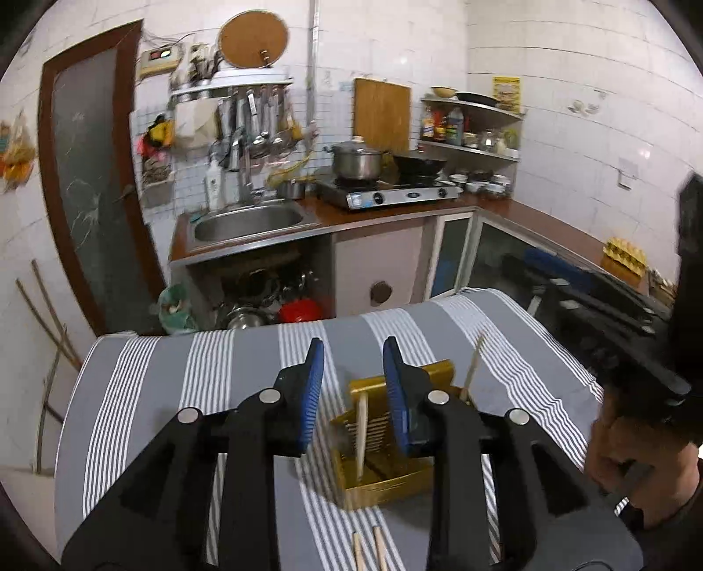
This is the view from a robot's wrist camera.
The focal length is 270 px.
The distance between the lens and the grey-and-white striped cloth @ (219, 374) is 15.7 inches.
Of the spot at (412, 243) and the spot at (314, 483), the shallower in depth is the spot at (314, 483).
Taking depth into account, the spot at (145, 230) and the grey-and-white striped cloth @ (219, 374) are 46.3 inches apart.
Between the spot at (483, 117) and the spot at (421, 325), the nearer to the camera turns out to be the spot at (421, 325).
